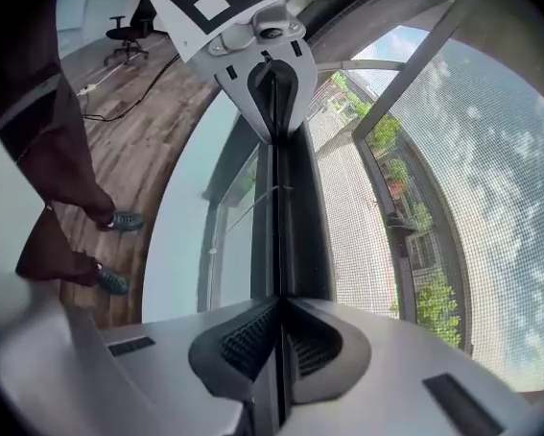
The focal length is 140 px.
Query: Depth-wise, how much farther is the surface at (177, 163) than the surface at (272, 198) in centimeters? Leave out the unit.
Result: 79.6
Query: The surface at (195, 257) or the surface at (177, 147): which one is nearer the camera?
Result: surface at (195, 257)
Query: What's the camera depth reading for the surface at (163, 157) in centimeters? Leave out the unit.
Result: 93.6
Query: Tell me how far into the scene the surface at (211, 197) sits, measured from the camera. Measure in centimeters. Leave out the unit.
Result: 96.3
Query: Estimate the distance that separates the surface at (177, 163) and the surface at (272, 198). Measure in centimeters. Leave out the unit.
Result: 112.4
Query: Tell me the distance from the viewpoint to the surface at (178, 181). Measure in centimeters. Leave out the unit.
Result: 90.6
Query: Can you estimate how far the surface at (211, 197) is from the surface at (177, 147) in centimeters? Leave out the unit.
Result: 56.4
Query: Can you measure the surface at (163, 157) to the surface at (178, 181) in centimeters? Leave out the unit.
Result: 29.1
